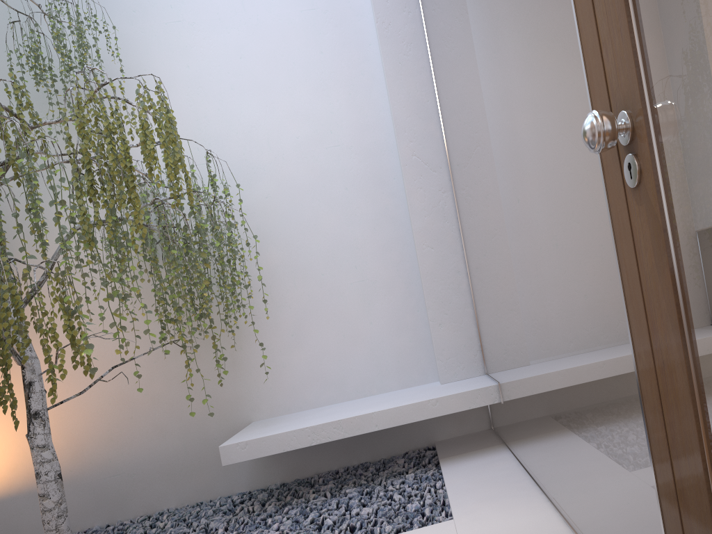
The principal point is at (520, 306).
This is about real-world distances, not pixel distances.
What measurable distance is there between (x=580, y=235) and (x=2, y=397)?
2245 millimetres

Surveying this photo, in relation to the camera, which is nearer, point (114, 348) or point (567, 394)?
point (567, 394)

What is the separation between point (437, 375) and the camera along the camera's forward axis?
12.6ft

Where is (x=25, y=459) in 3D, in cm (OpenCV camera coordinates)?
(-285, 88, 338)

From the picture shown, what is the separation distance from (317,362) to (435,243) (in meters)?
1.05

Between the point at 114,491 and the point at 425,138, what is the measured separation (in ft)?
9.16

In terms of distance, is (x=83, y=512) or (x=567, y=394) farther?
(x=83, y=512)

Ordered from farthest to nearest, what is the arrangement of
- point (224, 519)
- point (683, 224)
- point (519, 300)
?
1. point (224, 519)
2. point (519, 300)
3. point (683, 224)

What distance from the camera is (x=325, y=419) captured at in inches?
124

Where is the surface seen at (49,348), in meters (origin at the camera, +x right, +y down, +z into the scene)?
(-1.77, 0.16, 2.19)

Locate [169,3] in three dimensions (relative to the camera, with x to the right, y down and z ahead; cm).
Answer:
(-217, -184, 355)

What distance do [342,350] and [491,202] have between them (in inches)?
69.1

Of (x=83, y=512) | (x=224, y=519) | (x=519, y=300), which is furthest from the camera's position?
(x=83, y=512)

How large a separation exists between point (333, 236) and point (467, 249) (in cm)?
90

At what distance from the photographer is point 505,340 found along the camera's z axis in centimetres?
276

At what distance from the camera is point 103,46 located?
11.4 ft

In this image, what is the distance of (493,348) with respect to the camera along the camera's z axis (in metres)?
3.20

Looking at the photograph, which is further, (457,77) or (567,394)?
(457,77)

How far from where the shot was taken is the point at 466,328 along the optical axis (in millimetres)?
3697

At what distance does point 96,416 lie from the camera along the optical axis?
11.3ft

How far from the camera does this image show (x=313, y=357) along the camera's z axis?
3.69m

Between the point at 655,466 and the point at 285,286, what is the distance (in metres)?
3.08

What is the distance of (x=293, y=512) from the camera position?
9.75ft
